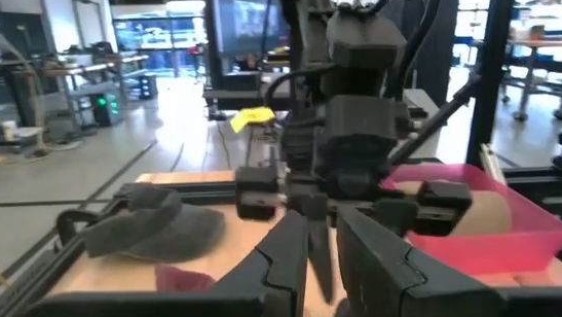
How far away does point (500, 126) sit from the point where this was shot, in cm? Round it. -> Around 375 cm.
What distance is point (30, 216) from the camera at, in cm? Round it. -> 250 cm.
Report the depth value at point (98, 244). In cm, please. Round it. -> 49 cm or so.
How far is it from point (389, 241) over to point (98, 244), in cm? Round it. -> Best guess: 52 cm.
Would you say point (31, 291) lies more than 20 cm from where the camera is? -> Yes
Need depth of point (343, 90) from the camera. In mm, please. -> Depth: 280 mm.
